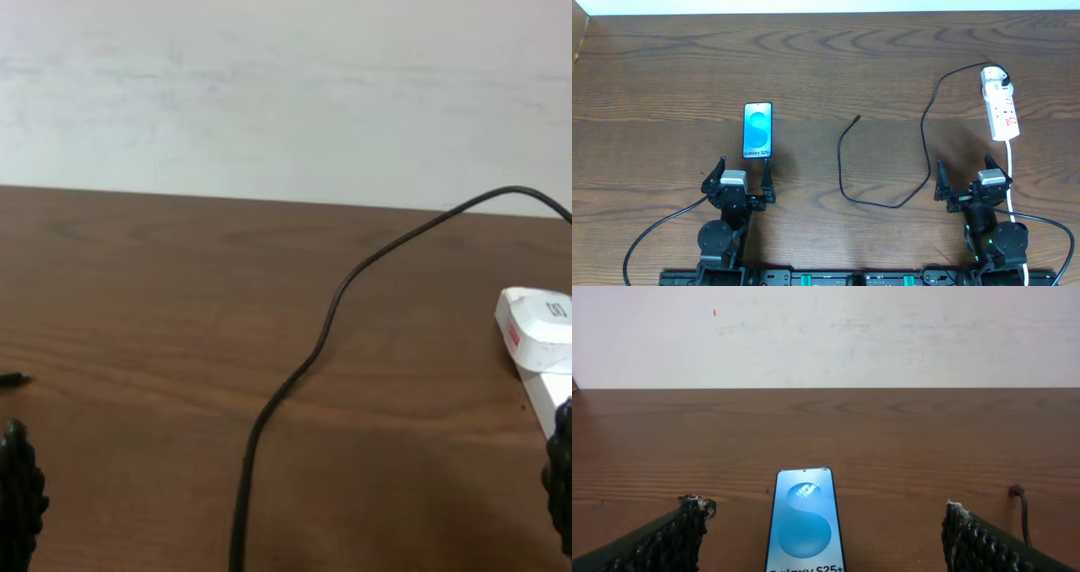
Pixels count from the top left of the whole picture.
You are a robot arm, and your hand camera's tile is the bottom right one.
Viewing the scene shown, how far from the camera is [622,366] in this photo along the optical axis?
0.581 m

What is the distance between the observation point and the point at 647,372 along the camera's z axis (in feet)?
1.938

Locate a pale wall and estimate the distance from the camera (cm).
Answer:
(826, 333), 55.7 cm

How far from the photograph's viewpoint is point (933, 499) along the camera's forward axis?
1.054 ft

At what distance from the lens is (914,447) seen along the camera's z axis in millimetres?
415

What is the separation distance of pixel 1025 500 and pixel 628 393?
2.525ft

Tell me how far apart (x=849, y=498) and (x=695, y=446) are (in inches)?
10.36

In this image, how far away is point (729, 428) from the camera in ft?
1.520

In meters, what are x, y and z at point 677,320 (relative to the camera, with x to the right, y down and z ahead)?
(-0.315, -0.227, 0.535)

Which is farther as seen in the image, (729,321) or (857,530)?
(729,321)

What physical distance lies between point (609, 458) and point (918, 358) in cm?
61.0

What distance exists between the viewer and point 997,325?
555mm

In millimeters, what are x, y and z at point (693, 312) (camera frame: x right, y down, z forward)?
(-278, -242, 528)

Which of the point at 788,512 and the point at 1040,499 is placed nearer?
the point at 788,512

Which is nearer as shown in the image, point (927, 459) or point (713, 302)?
point (927, 459)

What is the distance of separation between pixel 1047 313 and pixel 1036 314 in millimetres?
24

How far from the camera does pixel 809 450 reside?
40.7cm

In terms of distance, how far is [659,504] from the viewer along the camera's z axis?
0.312 m
